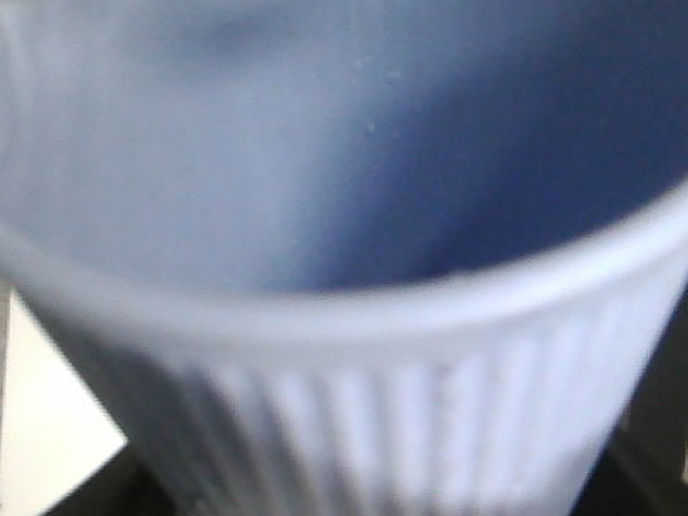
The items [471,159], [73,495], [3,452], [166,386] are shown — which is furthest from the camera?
[3,452]

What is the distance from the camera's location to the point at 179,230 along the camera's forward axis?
0.107 m

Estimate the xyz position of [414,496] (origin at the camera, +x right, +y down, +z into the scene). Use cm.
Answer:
(0.7, 2.4, 6.9)

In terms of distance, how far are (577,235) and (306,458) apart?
2.18 inches

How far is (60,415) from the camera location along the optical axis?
0.394m

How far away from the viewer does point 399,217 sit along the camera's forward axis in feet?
0.414

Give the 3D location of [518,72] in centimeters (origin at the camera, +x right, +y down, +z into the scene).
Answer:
(2.7, -2.9, 10.8)

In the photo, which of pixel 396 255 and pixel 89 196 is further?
pixel 396 255

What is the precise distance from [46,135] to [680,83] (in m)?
0.075

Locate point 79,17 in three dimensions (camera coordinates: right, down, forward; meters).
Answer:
(-0.034, -0.031, 0.095)

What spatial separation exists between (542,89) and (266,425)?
69mm

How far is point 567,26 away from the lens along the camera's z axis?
9.8 centimetres

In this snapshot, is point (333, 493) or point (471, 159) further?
point (471, 159)

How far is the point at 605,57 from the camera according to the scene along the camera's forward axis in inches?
3.66

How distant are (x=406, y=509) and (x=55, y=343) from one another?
3.8 cm

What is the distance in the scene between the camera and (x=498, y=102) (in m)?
0.112

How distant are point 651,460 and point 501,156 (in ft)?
0.170

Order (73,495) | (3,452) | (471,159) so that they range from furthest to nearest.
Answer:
(3,452)
(471,159)
(73,495)

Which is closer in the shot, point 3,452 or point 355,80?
point 355,80

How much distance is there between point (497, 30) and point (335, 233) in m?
0.044

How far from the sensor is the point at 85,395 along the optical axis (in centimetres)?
39.0

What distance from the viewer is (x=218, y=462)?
6.9 centimetres

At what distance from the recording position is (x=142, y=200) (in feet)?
0.334
